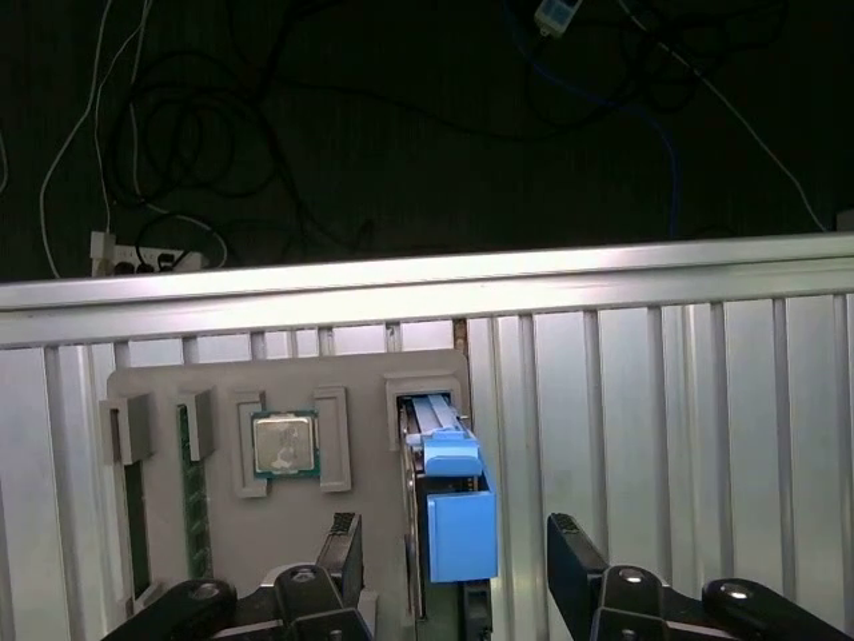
**Checking: how far is the ribbed aluminium table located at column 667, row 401 from my camera right now?**
Approximately 12.7 inches.

**Quick check: width of the CPU?**
Approximately 1.4 inches.

**Given the RAM stick and the disk, return the one closer to the camera.**
The disk.

